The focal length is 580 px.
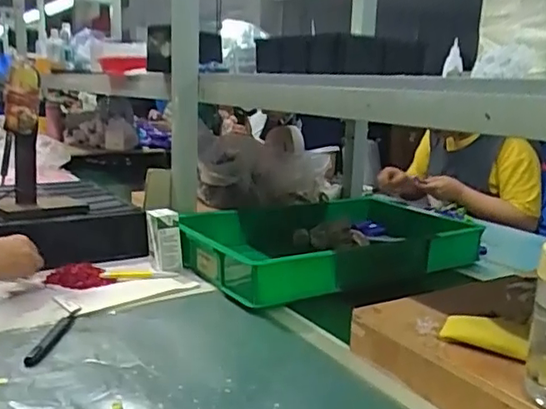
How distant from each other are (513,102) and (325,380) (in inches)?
15.24

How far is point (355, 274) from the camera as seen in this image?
3.310ft

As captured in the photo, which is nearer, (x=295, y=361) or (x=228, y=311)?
(x=295, y=361)

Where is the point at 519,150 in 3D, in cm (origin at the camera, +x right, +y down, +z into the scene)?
(66.1, -14.5, 150.7)

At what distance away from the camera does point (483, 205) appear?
1.670m

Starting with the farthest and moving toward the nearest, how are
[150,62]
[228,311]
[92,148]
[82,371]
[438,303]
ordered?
[92,148]
[150,62]
[228,311]
[438,303]
[82,371]

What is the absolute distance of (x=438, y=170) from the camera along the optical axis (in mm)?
1788

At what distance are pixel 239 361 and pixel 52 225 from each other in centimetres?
57.6

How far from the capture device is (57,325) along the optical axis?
2.761ft

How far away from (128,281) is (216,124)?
1.471 metres

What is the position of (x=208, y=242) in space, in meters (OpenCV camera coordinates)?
(-0.110, 0.066, 0.996)

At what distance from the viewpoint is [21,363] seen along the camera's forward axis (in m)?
0.727

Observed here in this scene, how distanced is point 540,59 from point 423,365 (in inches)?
15.12

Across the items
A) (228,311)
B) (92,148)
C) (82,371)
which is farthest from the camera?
(92,148)

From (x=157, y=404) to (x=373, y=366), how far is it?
10.71 inches

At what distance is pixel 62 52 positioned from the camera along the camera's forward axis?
240.9cm

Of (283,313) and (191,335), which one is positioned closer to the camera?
(191,335)

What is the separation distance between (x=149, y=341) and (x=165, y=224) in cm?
29.2

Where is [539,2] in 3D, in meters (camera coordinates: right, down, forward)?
(0.312, -0.237, 0.658)

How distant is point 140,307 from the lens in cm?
91.1

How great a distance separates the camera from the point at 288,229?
4.236ft

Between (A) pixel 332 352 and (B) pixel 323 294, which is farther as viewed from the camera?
(B) pixel 323 294

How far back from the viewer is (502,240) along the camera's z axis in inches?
52.50
